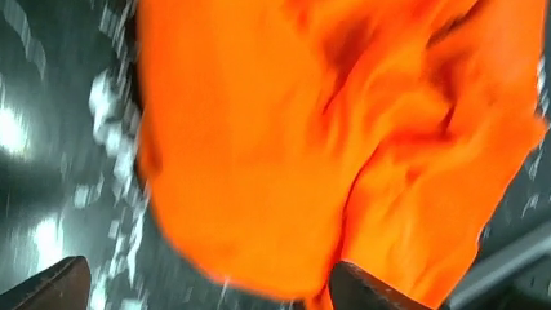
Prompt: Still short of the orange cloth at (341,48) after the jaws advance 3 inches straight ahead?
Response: Yes.

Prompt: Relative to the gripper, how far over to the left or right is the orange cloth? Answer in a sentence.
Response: I need to move sideways to line up with the orange cloth, and the move is 2.9 inches to the right.

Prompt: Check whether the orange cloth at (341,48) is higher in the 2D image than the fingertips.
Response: Yes.

